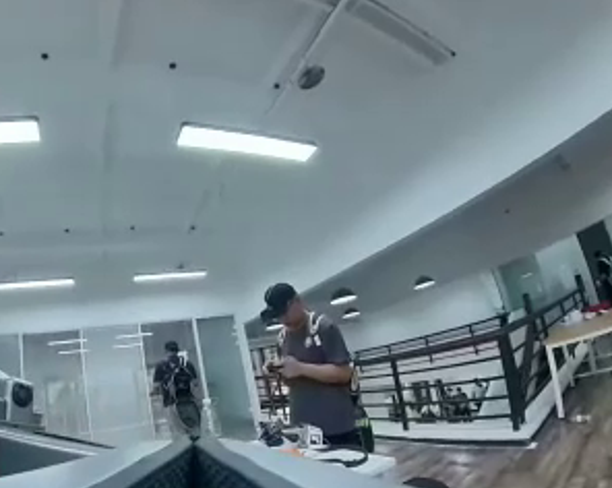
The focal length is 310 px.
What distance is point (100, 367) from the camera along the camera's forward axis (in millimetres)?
4128

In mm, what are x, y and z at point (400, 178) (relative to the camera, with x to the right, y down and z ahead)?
(1033, -704, 3561)

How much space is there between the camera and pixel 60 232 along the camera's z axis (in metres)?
3.703

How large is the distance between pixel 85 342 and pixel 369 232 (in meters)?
4.713

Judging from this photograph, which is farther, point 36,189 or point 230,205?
point 230,205

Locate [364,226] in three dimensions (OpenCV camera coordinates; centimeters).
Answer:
(71.0, -21.3, 395.2)

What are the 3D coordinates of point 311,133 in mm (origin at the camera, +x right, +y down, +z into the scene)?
(98, -1303, 3758)

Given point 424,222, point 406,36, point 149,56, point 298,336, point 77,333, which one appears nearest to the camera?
point 298,336

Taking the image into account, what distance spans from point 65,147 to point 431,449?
16.050 ft

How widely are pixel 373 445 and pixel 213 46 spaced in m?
3.166

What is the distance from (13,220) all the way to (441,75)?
5.416 metres

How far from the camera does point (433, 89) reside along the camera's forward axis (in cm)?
316.8

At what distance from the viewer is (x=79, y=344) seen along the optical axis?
160.28 inches

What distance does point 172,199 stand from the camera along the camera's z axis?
407.0 centimetres

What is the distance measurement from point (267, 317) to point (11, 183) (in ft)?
11.138

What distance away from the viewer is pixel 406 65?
315.6cm

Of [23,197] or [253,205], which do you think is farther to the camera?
[253,205]

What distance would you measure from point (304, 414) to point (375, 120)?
10.735 feet

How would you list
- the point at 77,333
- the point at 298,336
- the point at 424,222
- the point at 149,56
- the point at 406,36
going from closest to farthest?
the point at 298,336
the point at 149,56
the point at 406,36
the point at 424,222
the point at 77,333

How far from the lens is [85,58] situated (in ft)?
6.269

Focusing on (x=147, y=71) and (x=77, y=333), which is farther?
(x=77, y=333)

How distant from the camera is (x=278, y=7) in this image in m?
2.269

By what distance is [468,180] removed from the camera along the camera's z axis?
116.39 inches
